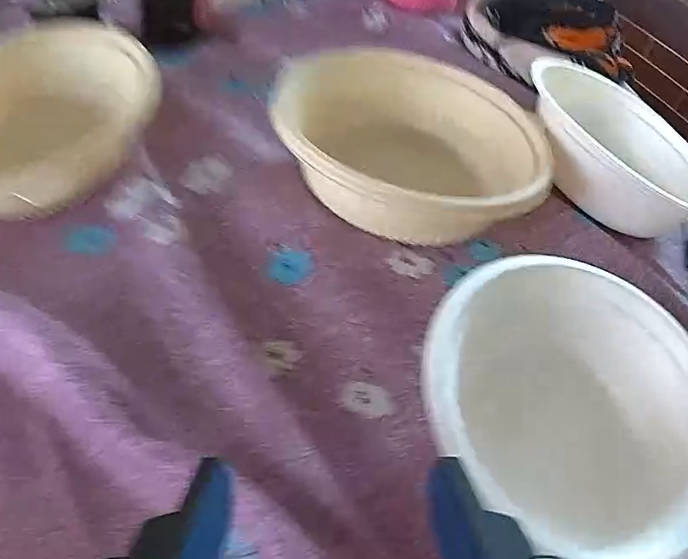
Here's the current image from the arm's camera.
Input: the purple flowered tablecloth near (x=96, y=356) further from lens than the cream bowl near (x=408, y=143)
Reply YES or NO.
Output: NO
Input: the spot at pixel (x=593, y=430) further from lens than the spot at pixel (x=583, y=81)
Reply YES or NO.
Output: NO
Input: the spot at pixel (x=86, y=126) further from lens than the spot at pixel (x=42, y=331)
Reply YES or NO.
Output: YES
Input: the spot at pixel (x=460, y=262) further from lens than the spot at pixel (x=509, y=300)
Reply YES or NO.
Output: YES
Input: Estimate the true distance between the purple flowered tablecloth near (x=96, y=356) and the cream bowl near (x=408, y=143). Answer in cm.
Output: approximately 22.3 centimeters
